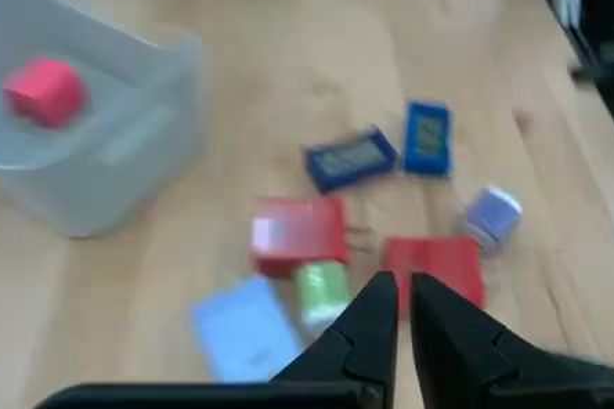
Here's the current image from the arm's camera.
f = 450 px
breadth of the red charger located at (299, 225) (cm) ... 5.6
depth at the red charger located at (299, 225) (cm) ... 27.8
